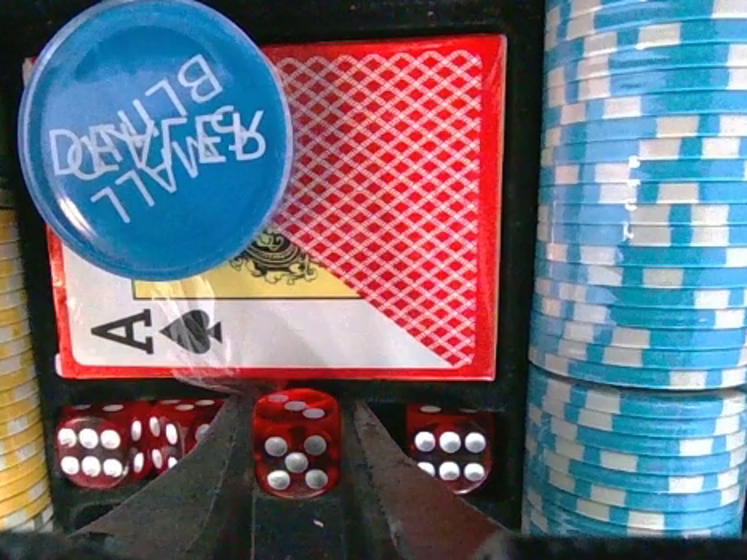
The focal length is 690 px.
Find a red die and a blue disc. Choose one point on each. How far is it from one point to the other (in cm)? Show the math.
Red die: pixel (295, 428), depth ≈ 13.6 cm
Blue disc: pixel (154, 108), depth ≈ 12.3 cm
Gap in the image plane ≈ 6.4 cm
Depth gap = 13.6 − 12.3 = 1.3 cm
Distance = √(gap in the image plane² + depth gap²) = √(6.4² + 1.3²) = 6.5 cm
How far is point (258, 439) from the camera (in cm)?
13.7
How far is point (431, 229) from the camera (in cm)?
13.1
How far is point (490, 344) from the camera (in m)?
0.135
